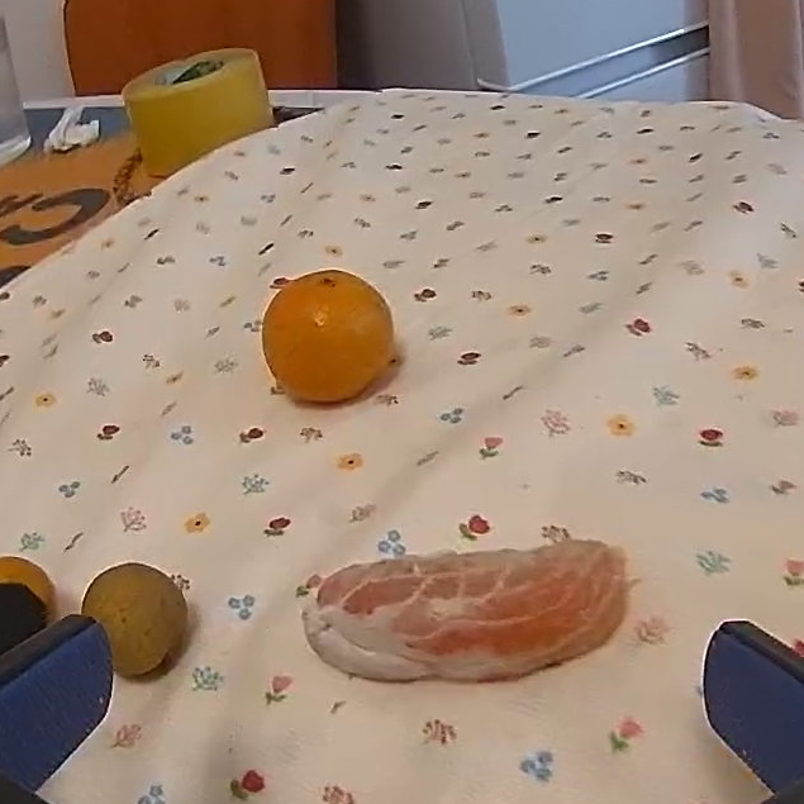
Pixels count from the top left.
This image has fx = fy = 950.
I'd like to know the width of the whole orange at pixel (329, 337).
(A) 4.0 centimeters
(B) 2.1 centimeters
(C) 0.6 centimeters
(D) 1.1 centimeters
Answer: (A)
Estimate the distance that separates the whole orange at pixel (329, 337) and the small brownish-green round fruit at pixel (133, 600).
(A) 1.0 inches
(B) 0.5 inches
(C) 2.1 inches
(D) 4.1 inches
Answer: (D)
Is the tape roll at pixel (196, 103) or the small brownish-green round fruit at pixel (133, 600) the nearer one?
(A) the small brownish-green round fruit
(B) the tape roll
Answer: (A)
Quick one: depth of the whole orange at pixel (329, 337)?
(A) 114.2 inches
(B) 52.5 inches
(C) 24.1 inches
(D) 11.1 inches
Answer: (D)
